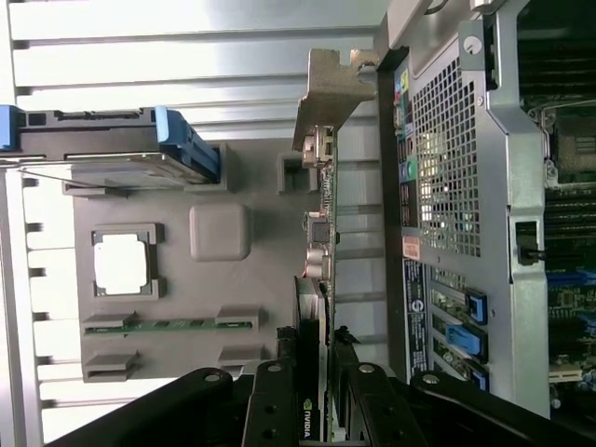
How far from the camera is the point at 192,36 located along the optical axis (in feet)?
1.063

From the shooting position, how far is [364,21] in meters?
0.326

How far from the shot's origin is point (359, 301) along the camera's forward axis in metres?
0.335

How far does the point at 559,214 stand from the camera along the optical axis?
31.7cm

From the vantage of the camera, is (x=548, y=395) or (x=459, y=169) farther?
(x=459, y=169)

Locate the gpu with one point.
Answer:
[317,227]

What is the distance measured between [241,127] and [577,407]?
38.0 cm

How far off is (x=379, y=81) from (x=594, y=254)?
0.796ft

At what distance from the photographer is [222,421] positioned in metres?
0.096

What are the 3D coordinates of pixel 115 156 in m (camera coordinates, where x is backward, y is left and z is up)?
(-0.173, 0.086, 0.034)

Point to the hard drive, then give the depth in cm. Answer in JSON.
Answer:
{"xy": [103, 149], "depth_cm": 17.0}

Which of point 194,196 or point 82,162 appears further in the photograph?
point 194,196

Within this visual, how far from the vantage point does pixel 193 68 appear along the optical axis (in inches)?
12.79

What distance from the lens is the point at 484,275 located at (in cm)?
18.8

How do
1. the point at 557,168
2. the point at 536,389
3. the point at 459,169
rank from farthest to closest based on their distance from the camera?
the point at 557,168, the point at 459,169, the point at 536,389

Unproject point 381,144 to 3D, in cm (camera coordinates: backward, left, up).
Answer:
(-31.4, -7.2, 7.1)

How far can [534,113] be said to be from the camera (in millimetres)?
313

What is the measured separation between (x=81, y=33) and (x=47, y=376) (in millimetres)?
310

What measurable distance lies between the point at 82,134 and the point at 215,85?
0.180m
